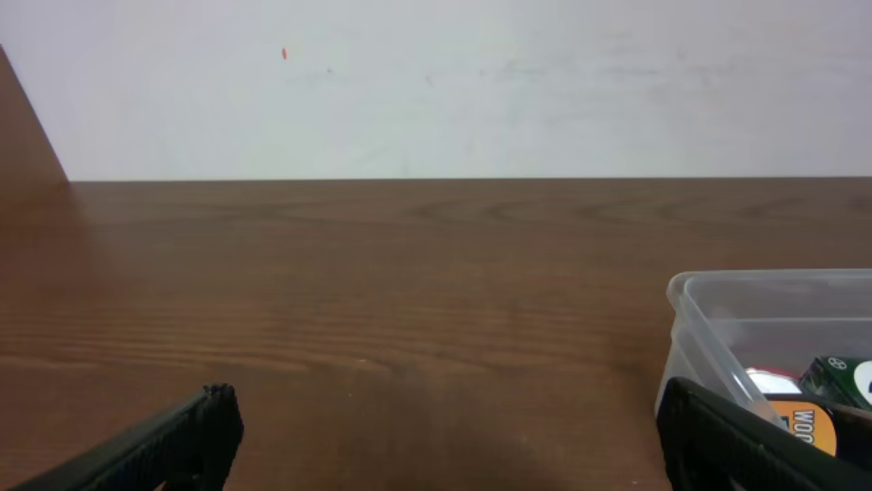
Left of the end effector or right of it, where's the container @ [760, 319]?
Answer: right
Project the fingertip-to-container vector onto the approach axis: how long is it? Use centimeters. Round it.
Answer: 15 centimetres
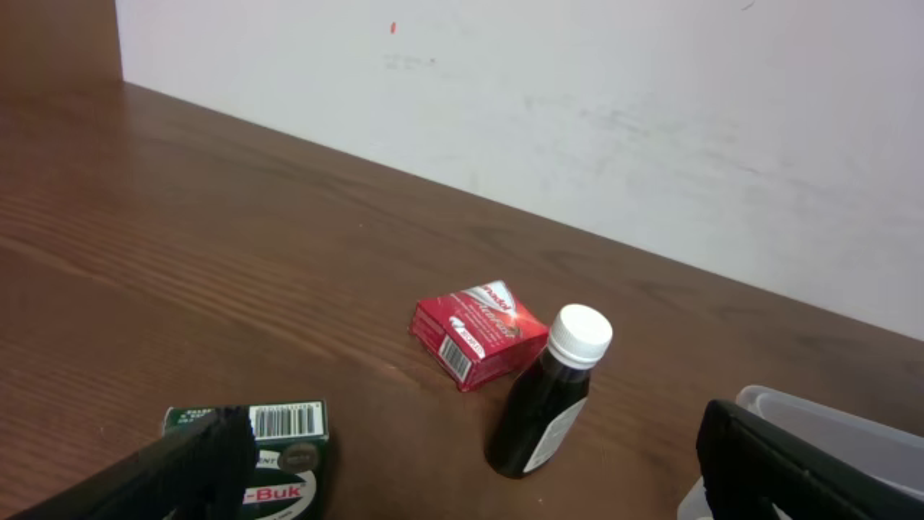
Left of the end effector or right of it, where's the bottle?
Answer: right
Project the fingertip-to-bottle vector onto the approach axis: how long is it? Use centimeters. Round it.
Answer: 13 centimetres
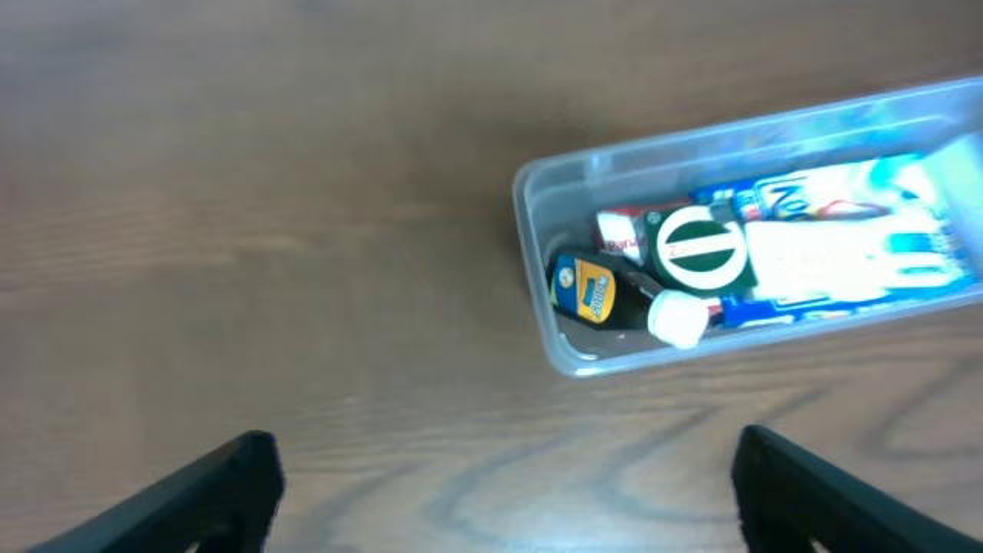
Left of the end effector or right of it, where's the bottle @ [605, 294]?
Answer: right
Project the fingertip-to-white cap vector onto the approach axis: how long is it? Use centimeters. Round it.
Answer: 17 centimetres
